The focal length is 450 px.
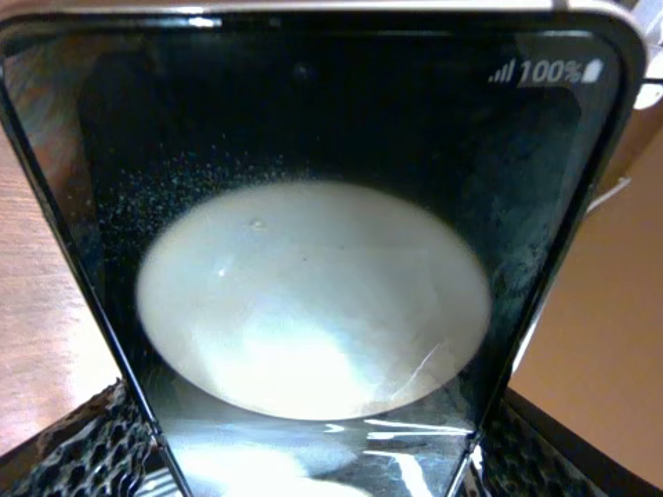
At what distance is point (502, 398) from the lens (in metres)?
0.09

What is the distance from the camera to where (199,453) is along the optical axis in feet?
0.31

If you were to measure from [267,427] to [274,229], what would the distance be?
4.7cm

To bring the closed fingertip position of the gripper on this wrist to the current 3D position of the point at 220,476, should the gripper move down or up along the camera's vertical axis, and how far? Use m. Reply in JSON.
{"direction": "down", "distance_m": 0.018}

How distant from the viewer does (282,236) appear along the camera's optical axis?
6.5 cm

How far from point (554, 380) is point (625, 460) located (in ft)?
0.54

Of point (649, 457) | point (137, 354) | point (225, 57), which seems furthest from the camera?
point (649, 457)

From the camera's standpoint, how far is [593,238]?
0.84 metres

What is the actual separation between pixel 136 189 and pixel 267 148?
0.062 feet

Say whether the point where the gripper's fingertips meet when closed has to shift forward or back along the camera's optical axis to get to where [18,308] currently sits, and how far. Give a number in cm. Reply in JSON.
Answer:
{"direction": "forward", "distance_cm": 12.7}

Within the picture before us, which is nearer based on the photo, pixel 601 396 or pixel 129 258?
pixel 129 258

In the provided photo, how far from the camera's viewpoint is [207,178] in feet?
0.19

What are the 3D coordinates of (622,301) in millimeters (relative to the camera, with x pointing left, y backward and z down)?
(-513, -797, 94)

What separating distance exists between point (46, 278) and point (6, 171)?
0.06 metres

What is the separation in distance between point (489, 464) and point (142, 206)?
0.08m

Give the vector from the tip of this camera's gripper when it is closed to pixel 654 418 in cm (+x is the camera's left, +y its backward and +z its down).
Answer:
(-53.9, -65.5, 25.0)

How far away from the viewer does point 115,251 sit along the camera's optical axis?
0.06 meters

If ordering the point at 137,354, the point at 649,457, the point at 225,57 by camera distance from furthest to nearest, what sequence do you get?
the point at 649,457, the point at 137,354, the point at 225,57

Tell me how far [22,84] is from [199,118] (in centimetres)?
2.1

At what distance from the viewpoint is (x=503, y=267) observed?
6.6 cm

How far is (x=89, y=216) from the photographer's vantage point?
0.06 m

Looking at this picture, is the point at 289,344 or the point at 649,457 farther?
the point at 649,457

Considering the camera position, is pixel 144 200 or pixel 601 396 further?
pixel 601 396

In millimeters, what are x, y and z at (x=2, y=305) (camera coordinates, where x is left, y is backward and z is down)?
(162, -215, 28)

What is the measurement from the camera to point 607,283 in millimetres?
816

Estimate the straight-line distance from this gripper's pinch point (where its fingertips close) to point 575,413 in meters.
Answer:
0.91

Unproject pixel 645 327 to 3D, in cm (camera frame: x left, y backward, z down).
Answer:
(-53.6, -77.0, 13.6)
